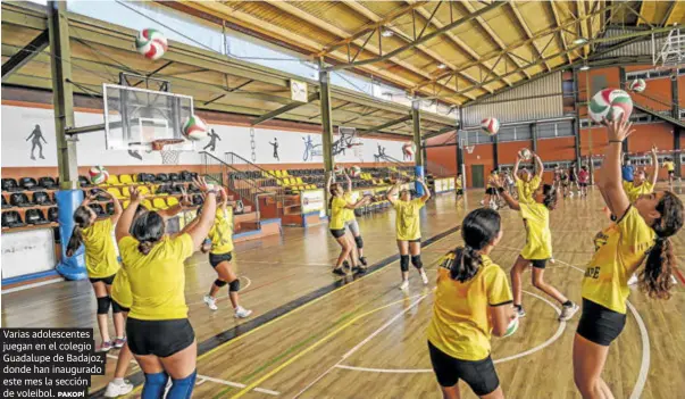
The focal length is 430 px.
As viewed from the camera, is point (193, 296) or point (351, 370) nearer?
point (351, 370)

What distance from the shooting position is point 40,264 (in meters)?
8.98

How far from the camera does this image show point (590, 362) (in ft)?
7.81

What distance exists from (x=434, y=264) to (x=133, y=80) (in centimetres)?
1096

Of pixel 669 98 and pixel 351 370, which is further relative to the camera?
pixel 669 98

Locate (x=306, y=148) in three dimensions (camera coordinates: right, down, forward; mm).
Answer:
(-1954, -2748, 23328)

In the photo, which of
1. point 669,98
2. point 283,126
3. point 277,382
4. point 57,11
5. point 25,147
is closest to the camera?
point 277,382

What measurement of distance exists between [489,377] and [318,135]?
74.3 feet

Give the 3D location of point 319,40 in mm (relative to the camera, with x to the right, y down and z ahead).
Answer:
(-798, -5586, 15242)

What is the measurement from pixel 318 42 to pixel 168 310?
14.3 meters

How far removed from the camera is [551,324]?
4.84 metres

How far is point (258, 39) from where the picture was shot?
14016 millimetres

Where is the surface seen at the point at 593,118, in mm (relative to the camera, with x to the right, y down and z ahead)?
(1775, -570, 3068)

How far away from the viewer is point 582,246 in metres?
9.45

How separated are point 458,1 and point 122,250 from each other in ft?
48.1

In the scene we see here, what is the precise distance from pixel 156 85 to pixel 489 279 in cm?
1431

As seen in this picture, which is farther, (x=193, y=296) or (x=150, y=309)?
(x=193, y=296)

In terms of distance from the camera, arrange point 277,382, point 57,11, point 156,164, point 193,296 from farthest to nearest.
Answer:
point 156,164 > point 57,11 > point 193,296 > point 277,382

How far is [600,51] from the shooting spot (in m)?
29.1

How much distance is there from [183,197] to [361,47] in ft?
44.2

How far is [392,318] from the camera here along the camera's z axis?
5.36 m

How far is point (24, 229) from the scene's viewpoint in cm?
902

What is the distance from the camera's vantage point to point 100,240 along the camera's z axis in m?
4.36
